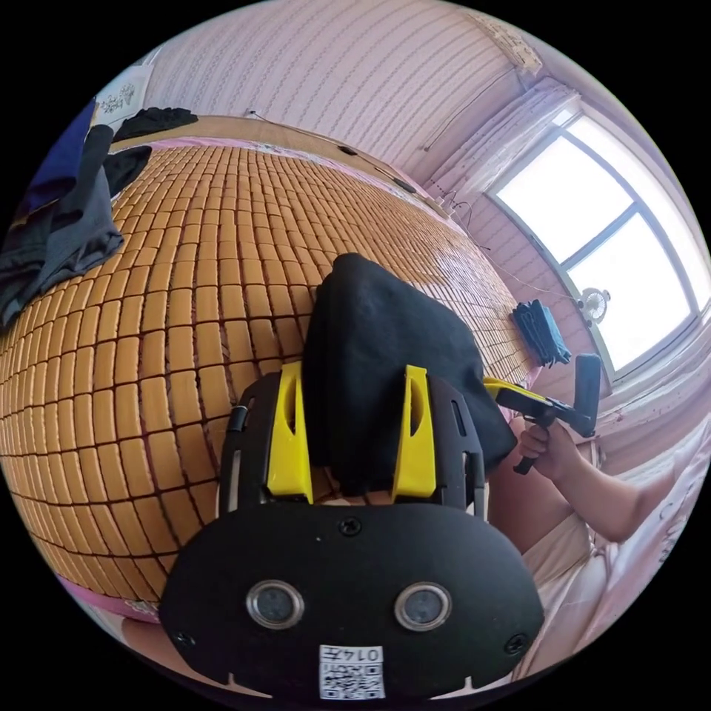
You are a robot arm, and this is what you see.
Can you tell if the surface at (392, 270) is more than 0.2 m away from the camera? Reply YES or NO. YES.
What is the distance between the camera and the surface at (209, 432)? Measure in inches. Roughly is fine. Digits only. 5
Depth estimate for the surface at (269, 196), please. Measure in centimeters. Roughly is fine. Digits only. 29
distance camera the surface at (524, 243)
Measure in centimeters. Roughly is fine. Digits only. 130
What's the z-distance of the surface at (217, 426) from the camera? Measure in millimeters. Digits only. 129
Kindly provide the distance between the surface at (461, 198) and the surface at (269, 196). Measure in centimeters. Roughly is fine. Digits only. 216
